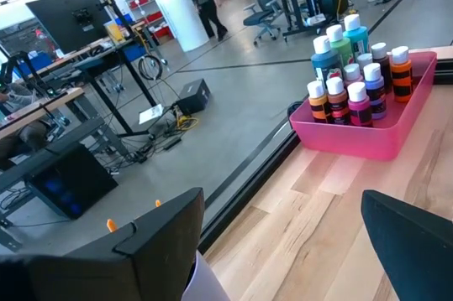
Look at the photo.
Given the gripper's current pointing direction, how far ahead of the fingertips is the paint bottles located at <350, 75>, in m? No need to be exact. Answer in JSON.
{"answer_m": 0.41}

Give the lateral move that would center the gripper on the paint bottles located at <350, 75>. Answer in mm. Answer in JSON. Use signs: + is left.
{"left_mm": -155}

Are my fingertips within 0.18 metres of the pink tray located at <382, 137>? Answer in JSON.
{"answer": false}

